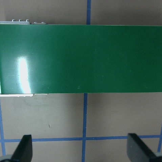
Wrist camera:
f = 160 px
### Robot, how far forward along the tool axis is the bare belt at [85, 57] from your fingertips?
About 19.4 cm

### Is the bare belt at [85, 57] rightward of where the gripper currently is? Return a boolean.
True

